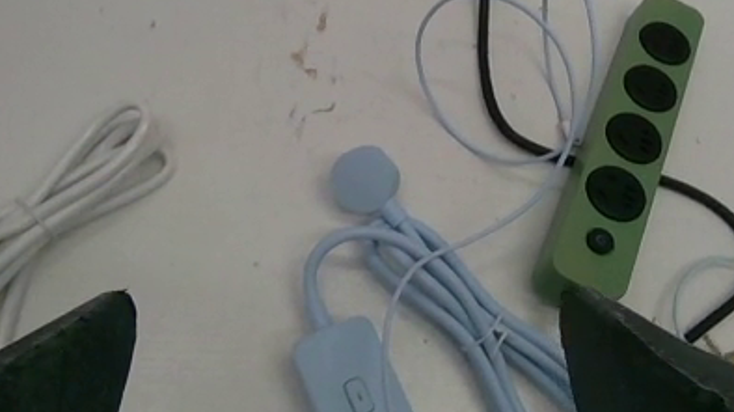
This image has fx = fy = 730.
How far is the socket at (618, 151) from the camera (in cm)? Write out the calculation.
Actual size ≈ 4.9 cm
Opposite edges: (583, 139), (660, 167)
Apparent size = √((660 − 583)² + (167 − 139)²) = 82 px
Depth = focal length × actual size ÷ apparent size = 730 × 4.9 ÷ 82 = 43.6 cm
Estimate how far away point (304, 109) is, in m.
0.447
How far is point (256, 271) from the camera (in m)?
0.396
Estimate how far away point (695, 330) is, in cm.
42.5
